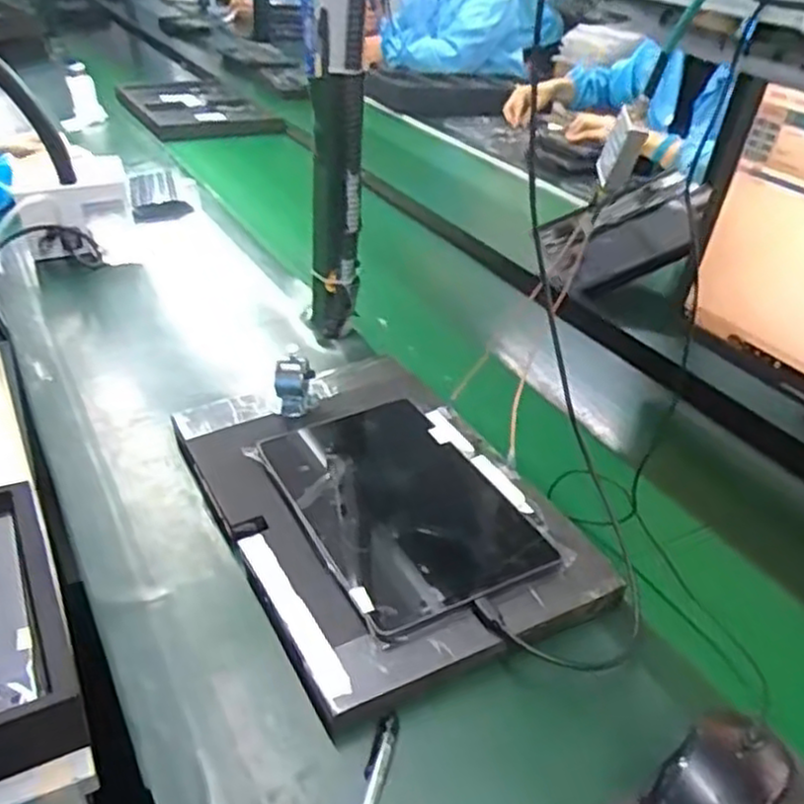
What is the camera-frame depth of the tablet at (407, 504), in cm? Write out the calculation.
Edges: (258, 446), (558, 561)
Actual size parallel to the image plane ~ 28.3 cm
Size in the image = sqrt((558 - 258)**2 + (561 - 446)**2) = 321 px
Focal length ~ 730 px
Depth = focal length * actual size / size in the image = 730 * 28.3 / 321 = 64.4 cm
